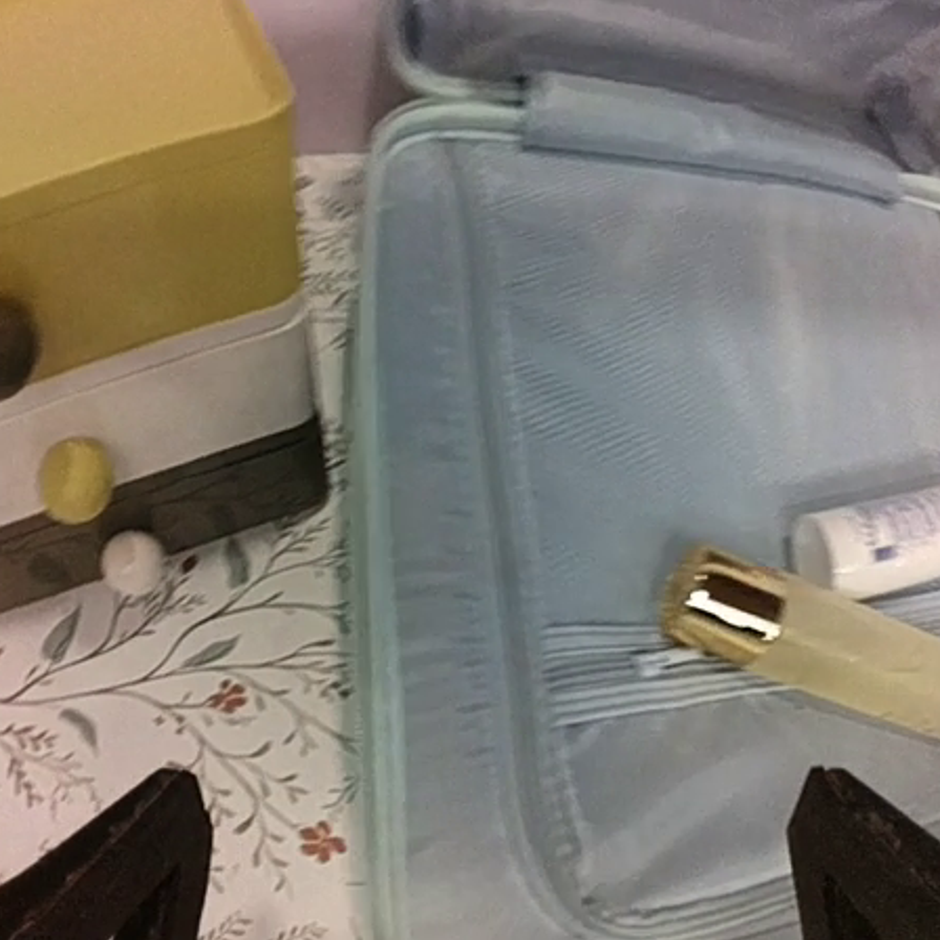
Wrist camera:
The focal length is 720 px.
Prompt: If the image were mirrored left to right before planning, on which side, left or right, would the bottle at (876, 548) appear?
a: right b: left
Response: b

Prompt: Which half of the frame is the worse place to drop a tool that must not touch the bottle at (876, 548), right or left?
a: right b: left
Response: a

